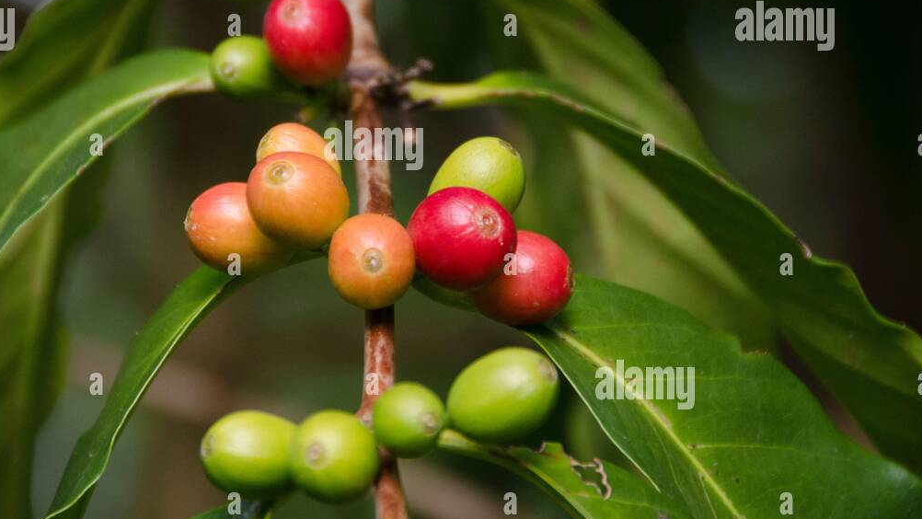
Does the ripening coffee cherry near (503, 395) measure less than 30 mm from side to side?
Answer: yes
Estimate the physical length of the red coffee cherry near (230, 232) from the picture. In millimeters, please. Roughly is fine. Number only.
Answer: 14
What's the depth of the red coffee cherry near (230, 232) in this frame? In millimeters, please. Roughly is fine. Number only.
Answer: 219
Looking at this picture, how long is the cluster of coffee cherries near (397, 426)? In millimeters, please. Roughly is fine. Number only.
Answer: 45
